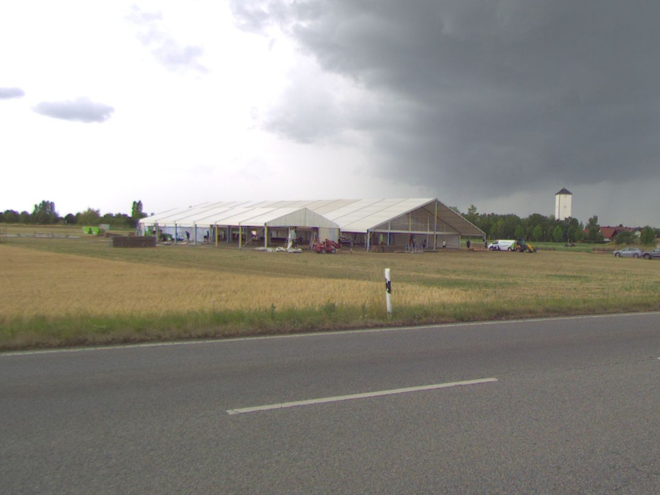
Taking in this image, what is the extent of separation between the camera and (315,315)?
10.3 m

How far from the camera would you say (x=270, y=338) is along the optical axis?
871cm

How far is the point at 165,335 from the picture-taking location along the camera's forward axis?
349 inches

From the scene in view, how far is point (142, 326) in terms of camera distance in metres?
9.05

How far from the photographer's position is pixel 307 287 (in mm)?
17672

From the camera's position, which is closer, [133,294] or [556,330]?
[556,330]

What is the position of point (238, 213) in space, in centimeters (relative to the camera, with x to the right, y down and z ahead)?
(-1148, -421, 7320)

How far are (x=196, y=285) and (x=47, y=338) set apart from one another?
29.2ft

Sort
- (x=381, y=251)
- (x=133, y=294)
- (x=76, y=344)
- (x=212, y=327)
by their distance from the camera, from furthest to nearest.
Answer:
(x=381, y=251)
(x=133, y=294)
(x=212, y=327)
(x=76, y=344)

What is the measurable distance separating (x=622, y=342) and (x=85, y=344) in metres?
7.96

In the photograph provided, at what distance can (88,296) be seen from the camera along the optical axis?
560 inches

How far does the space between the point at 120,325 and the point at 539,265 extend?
138 feet

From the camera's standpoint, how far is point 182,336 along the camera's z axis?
8.83m

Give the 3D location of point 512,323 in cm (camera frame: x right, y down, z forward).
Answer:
(343, 137, 1016)

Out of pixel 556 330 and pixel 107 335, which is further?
pixel 556 330

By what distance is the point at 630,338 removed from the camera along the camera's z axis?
8626 mm

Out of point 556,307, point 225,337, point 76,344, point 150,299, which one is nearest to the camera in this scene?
point 76,344

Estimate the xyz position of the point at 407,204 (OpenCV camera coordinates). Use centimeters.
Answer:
(1109, -593, 7878)

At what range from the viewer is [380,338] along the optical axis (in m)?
8.62

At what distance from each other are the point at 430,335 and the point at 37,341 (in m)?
5.71

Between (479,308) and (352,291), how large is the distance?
5.67 meters

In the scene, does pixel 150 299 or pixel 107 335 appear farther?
pixel 150 299

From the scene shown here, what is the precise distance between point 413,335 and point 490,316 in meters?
3.12
